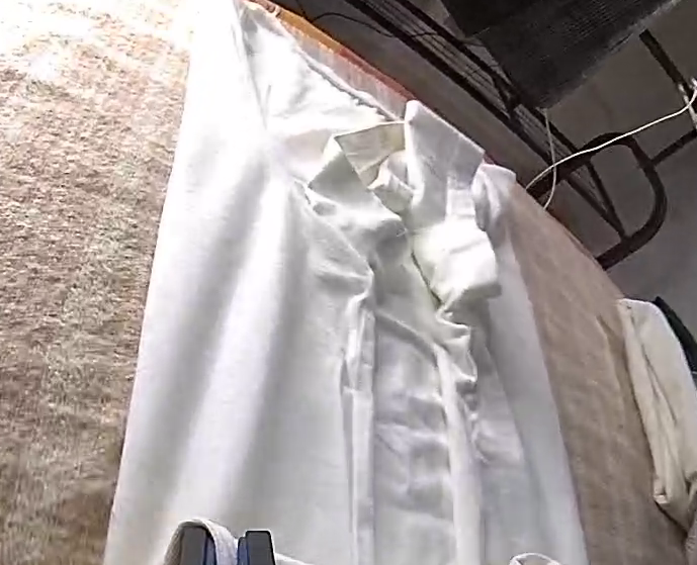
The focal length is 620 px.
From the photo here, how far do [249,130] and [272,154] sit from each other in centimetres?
1.6

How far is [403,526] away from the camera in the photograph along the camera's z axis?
0.214m

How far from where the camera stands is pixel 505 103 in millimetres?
1208

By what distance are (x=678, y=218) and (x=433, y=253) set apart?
159.7 cm

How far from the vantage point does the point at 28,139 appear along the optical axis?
8.06 inches

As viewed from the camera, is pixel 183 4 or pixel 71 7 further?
pixel 183 4

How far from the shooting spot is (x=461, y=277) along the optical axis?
1.002ft

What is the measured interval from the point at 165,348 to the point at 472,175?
270 millimetres

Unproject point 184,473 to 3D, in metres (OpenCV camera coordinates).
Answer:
(-0.046, 0.055, 0.167)

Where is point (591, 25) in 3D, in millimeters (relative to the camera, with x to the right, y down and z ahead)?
(365, -380, 804)

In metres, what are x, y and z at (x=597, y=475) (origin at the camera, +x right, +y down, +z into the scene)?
(0.160, 0.111, 0.353)

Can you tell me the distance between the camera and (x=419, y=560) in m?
0.210

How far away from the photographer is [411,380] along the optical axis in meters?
0.261

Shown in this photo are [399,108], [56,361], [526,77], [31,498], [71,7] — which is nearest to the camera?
[31,498]

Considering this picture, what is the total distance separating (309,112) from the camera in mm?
342

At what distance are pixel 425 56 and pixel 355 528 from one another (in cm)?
94.0

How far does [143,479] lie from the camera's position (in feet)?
0.523

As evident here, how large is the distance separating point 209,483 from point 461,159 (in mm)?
284

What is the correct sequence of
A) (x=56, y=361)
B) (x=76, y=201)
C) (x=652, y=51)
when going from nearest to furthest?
(x=56, y=361) < (x=76, y=201) < (x=652, y=51)

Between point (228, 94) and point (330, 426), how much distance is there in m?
0.172

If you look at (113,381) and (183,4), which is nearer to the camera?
(113,381)

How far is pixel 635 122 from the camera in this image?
1.615m

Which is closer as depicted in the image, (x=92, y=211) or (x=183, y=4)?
(x=92, y=211)
